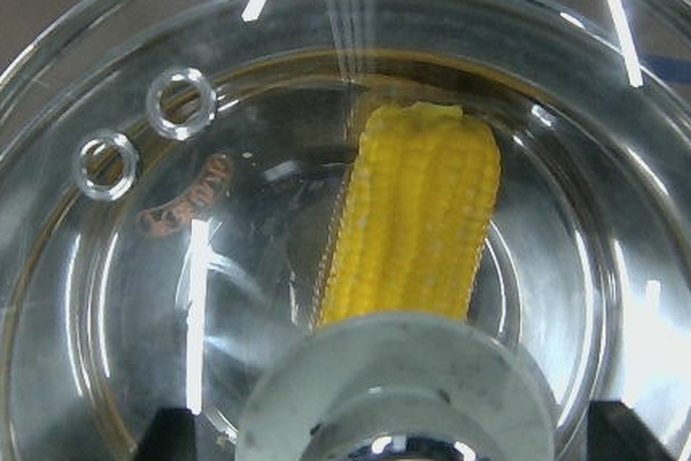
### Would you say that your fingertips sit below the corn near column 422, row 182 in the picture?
Yes.

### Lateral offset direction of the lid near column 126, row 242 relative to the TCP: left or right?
To line up with the lid near column 126, row 242, the gripper must shift left.

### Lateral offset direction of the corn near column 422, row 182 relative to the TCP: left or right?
To line up with the corn near column 422, row 182, the gripper must shift right.

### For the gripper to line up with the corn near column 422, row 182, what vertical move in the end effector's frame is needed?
Viewed through the wrist-mounted camera, the corn near column 422, row 182 is displaced vertically from the gripper's boresight by 4.3 cm up.

